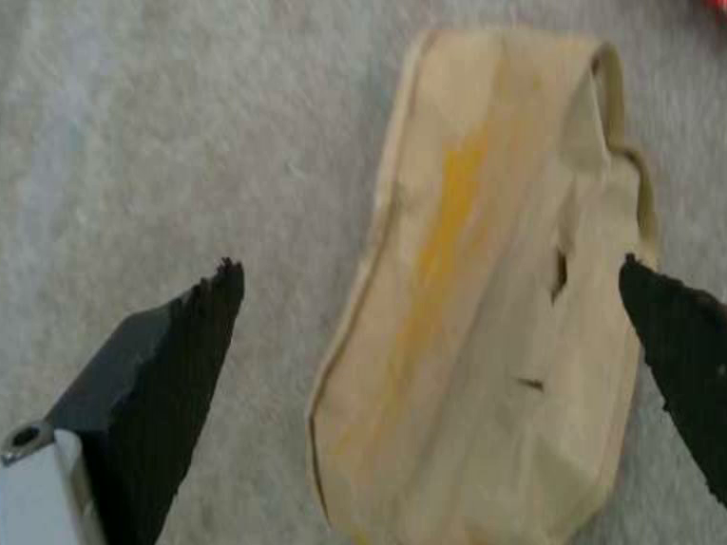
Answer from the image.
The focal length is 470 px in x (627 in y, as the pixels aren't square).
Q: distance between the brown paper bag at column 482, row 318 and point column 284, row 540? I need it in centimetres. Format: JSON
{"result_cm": 14.8}
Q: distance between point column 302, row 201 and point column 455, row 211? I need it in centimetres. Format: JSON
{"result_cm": 12.2}
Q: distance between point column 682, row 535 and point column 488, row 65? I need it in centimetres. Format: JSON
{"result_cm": 15.2}
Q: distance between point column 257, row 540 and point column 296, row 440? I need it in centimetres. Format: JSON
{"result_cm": 4.4}
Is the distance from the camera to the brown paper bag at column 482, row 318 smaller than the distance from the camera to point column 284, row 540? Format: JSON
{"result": true}
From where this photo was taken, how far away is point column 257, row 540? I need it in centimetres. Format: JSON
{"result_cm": 23.8}
